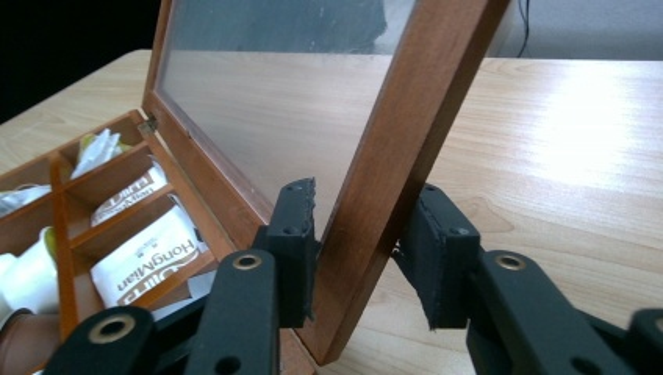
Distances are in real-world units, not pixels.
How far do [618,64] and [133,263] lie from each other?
0.35 metres

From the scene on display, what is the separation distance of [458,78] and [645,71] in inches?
10.79

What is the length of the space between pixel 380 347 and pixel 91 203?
7.86 inches

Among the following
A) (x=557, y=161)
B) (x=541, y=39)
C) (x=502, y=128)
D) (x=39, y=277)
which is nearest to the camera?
(x=39, y=277)

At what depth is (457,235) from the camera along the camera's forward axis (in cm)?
7.0

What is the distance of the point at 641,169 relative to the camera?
18.6 centimetres

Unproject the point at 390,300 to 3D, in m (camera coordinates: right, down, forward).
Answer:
(0.029, 0.056, 0.166)

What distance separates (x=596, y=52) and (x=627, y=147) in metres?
1.69

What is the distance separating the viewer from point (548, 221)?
178 mm

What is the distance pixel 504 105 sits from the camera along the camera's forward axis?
10.00 inches

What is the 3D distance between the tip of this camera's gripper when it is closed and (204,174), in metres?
0.11

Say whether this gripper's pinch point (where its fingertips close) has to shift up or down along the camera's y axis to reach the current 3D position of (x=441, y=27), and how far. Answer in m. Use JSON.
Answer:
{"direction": "up", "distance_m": 0.040}

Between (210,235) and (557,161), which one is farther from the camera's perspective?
(557,161)

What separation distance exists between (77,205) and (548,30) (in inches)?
82.08

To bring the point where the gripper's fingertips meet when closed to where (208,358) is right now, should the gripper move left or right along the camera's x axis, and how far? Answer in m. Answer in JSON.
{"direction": "left", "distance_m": 0.026}

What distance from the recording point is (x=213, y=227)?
155 millimetres

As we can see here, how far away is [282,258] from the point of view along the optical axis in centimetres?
7.4

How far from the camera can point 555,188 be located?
0.19 metres

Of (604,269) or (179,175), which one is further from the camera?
(179,175)

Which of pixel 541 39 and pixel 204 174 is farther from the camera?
pixel 541 39

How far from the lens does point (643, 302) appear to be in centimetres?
14.1

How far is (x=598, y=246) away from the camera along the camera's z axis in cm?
16.2

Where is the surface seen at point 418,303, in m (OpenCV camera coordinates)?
(0.042, 0.056, 0.162)

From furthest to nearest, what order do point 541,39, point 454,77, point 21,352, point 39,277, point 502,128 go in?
point 541,39 → point 502,128 → point 39,277 → point 21,352 → point 454,77

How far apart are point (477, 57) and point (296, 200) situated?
5.2 centimetres

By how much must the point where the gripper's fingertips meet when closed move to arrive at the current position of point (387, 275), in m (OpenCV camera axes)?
(0.020, 0.039, 0.063)

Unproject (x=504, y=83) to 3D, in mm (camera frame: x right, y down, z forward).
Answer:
(140, -84, 273)
